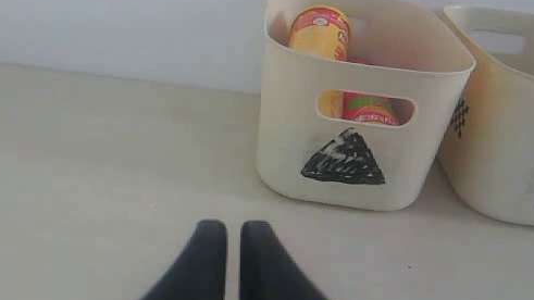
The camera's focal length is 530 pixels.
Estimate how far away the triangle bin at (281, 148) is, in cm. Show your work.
Physical size: about 15.3 cm
Edge pixels: (261, 88), (451, 113)
Apparent size = sqrt((451 - 261)^2 + (113 - 88)^2) = 192 px
Distance = focal length * physical size / apparent size = 530 * 15.3 / 192 = 42.2 cm
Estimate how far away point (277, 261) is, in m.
0.094
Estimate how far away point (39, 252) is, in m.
0.387
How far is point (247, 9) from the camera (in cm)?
63.4
